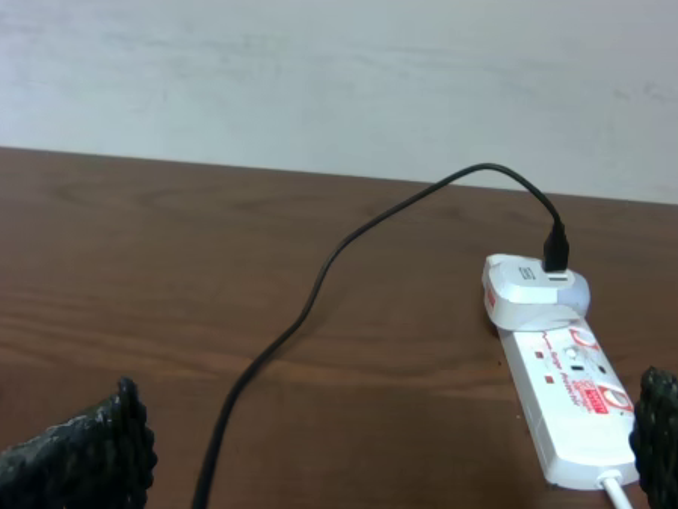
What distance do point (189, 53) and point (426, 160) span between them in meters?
0.298

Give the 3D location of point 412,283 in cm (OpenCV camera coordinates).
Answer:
(6.5, 2.5, 42.0)

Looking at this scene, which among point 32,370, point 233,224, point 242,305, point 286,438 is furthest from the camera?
point 233,224

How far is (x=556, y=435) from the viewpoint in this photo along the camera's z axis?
0.857 feet

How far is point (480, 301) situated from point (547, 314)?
0.272 feet

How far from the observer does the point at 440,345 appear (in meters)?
0.354

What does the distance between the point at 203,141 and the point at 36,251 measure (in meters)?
0.234

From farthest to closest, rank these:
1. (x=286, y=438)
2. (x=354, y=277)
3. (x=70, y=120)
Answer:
(x=70, y=120)
(x=354, y=277)
(x=286, y=438)

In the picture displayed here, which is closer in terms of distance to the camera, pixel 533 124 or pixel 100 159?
pixel 533 124

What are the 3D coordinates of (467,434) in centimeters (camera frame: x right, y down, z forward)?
(7.7, 10.8, 28.8)

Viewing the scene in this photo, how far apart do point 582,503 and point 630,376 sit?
0.123 meters

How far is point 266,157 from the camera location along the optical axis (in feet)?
2.023

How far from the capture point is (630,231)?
20.71 inches

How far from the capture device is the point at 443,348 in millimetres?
351

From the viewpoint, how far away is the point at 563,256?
33.2 cm

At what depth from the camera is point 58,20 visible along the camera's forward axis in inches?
21.79

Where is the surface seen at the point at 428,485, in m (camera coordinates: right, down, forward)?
(0.048, 0.124, 0.259)

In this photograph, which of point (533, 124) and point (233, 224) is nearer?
point (233, 224)

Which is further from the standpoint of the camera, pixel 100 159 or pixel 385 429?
pixel 100 159

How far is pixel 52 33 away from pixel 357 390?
0.524 m

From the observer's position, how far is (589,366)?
30.5 centimetres

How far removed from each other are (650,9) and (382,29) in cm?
28.7

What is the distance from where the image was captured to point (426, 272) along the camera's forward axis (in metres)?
0.435
